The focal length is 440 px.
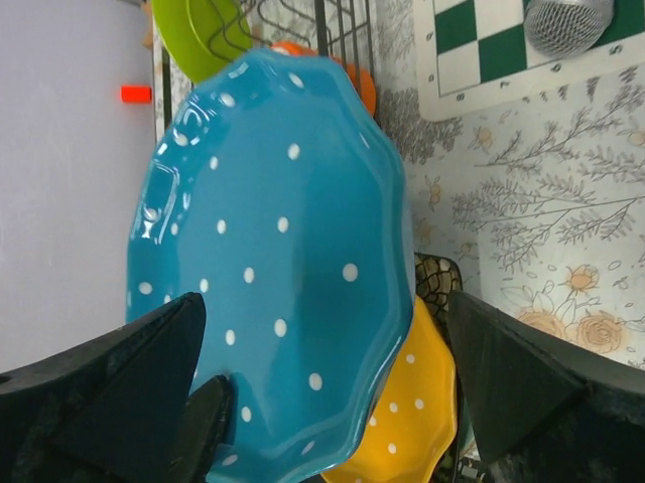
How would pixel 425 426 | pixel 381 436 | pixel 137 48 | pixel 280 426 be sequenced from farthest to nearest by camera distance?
pixel 137 48, pixel 381 436, pixel 425 426, pixel 280 426

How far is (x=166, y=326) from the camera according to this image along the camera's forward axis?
0.366 feet

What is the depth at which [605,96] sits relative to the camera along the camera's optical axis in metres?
0.294

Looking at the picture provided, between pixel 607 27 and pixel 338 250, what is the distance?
0.253 metres

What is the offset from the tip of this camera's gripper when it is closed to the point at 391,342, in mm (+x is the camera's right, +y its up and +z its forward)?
(22, -13, -8)

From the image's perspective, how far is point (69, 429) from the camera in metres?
0.070

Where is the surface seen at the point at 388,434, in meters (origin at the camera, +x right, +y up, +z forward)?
(0.056, -0.164, 0.365)

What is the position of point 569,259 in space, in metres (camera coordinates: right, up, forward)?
(0.179, -0.013, 0.310)

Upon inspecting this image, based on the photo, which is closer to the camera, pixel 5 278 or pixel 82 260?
pixel 5 278

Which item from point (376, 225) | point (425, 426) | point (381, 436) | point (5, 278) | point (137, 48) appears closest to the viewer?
point (376, 225)

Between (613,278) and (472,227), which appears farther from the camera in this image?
(472,227)

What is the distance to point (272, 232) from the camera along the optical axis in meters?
0.198

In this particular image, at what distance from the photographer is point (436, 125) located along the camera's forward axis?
384 millimetres

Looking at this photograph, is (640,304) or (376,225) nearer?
(376,225)

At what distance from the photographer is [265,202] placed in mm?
203

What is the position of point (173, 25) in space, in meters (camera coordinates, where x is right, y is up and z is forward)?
(-0.151, 0.220, 0.445)

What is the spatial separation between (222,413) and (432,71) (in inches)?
12.88

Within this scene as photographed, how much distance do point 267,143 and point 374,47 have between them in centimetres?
28.0

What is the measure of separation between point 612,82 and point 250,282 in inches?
10.85

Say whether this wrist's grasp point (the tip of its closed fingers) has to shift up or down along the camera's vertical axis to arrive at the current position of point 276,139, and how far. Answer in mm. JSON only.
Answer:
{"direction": "up", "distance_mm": 66}

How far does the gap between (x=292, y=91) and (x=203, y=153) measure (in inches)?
3.00

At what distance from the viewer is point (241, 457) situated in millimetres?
193

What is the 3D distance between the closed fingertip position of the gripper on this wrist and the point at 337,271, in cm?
2.1

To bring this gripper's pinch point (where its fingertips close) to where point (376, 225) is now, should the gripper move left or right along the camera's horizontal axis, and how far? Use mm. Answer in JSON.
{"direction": "right", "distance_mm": 18}

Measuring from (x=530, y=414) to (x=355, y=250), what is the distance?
88 millimetres

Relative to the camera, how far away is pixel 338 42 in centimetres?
46.5

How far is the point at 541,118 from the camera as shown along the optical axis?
1.059ft
